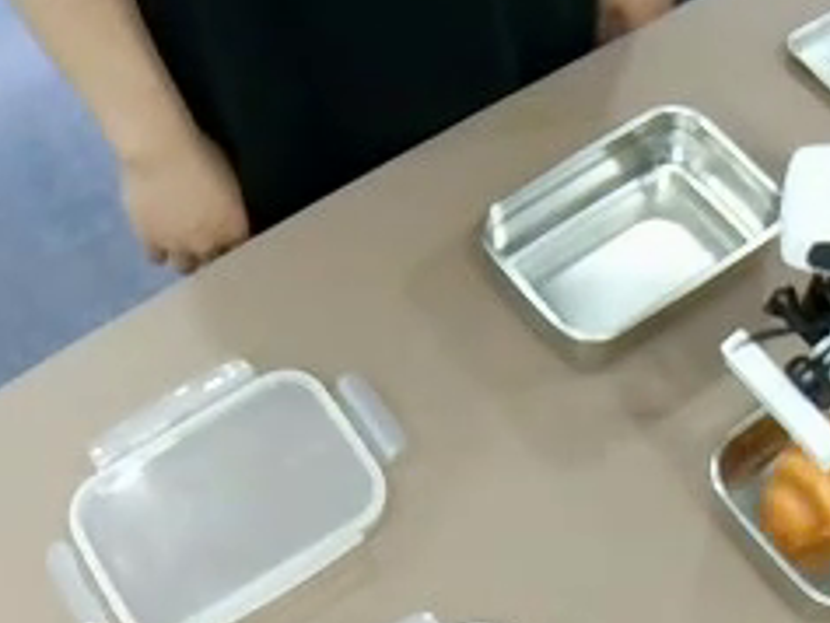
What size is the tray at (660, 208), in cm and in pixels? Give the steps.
Actual size ≈ 18.1 cm
Edges: (522, 300), (738, 150)
Size in the image = √((738 - 522)² + (300 - 150)²) = 263 px
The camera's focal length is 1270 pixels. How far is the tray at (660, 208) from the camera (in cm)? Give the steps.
Depth = focal length · actual size / size in the image = 1270 · 18.1 / 263 = 87.4 cm
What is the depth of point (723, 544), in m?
0.76
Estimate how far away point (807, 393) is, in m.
0.58
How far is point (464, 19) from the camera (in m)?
0.86
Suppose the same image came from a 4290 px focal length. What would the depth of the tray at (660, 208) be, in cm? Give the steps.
Depth = focal length · actual size / size in the image = 4290 · 18.1 / 263 = 295.2 cm
